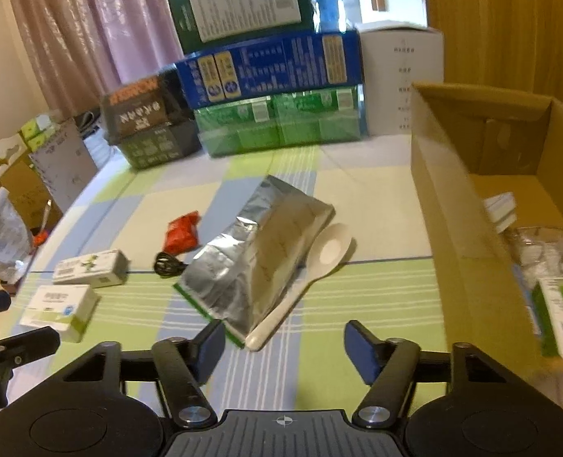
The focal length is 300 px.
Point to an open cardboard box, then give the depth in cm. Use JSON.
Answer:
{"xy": [449, 199], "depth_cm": 21.2}

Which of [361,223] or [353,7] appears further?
[353,7]

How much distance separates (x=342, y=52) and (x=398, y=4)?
1.500ft

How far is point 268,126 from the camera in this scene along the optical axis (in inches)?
18.70

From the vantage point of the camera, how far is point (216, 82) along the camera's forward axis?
17.31 inches

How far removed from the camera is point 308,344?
246 mm

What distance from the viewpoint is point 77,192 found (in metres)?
1.14

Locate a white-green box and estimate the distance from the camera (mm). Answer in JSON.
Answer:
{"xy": [90, 268], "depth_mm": 341}

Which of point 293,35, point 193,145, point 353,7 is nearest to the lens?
point 293,35

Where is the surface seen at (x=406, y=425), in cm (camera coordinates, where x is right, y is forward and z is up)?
(2.5, 4.8, -3.8)

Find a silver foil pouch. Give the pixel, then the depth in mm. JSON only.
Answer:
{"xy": [262, 256], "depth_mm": 284}

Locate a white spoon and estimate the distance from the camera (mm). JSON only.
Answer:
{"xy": [305, 281], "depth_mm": 297}

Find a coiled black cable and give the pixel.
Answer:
(168, 264)

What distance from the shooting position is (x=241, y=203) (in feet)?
1.36

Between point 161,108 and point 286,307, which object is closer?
point 286,307

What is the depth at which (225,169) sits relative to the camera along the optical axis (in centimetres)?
49.3

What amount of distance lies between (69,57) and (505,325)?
2.03 meters

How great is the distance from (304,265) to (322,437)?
26.8cm

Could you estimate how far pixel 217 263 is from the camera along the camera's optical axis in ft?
0.90

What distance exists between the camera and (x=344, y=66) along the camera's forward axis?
0.40 metres

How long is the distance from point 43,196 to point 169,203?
916 mm

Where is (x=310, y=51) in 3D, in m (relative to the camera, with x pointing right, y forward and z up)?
(0.041, 0.390, 0.257)

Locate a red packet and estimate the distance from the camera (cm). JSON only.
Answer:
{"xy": [181, 234], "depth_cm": 36.1}
